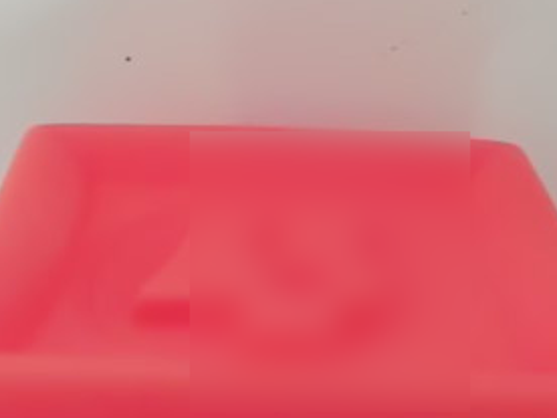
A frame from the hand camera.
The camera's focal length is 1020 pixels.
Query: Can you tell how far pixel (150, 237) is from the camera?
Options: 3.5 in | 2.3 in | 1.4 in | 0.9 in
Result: 3.5 in
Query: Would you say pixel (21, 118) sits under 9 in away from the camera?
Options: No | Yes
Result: Yes
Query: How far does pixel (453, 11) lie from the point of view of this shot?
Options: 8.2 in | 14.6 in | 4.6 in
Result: 4.6 in
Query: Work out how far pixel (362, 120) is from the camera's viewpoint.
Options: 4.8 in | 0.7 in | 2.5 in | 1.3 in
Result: 4.8 in
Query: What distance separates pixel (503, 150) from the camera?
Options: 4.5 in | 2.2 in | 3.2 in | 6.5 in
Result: 4.5 in
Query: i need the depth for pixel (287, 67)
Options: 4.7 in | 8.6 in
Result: 4.7 in
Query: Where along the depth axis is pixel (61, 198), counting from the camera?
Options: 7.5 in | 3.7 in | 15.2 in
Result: 3.7 in
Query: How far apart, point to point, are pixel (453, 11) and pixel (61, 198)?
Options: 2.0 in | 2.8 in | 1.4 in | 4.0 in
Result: 2.0 in
